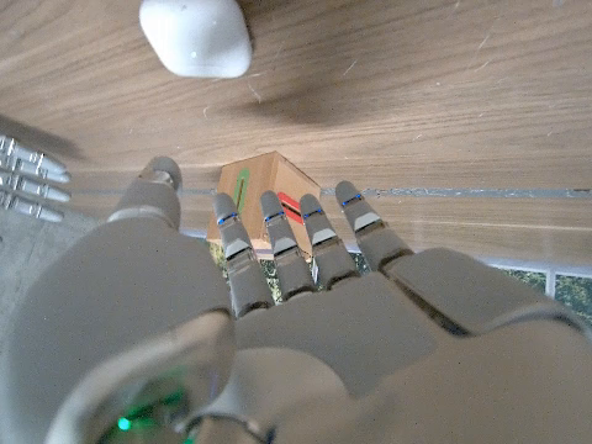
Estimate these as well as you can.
Prompt: Point to the box.
Response: x=258, y=181

Prompt: Can you measure point x=1, y=95 to point x=459, y=200? I need it in millimeters. Number only.
Response: 488

